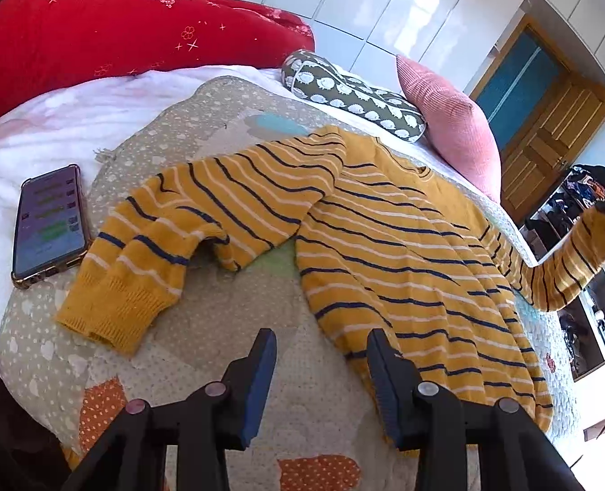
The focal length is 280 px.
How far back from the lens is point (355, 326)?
19.7 cm

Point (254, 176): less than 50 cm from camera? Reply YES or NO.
YES

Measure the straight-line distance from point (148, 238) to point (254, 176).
16.2 cm

